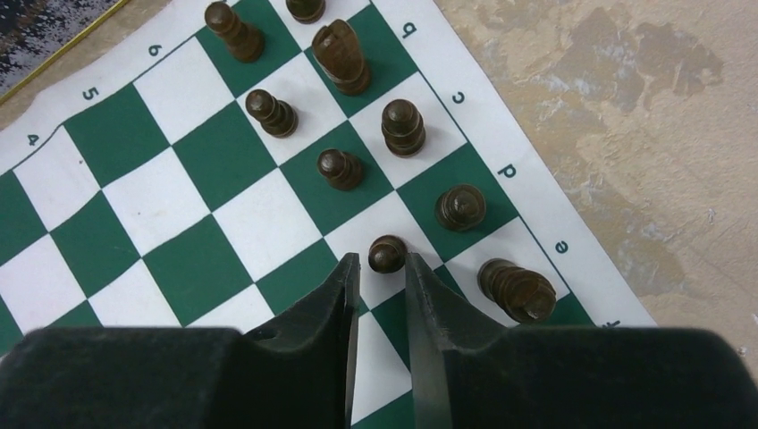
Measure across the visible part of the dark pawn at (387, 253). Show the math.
Real span ≈ 1.5 cm
Edge pixels: (387, 235), (387, 273)
Span in pixels = 273 - 235 = 38 px
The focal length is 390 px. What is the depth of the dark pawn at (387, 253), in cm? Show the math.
Distance from the camera = focal length × real span / span in pixels = 390 × 1.5 / 38 = 15.4 cm
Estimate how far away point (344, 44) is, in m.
0.13
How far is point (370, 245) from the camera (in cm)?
16.5
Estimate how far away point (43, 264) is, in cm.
18.1
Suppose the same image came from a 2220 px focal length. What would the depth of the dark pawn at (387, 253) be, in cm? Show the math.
Distance from the camera = focal length × real span / span in pixels = 2220 × 1.5 / 38 = 87.6 cm
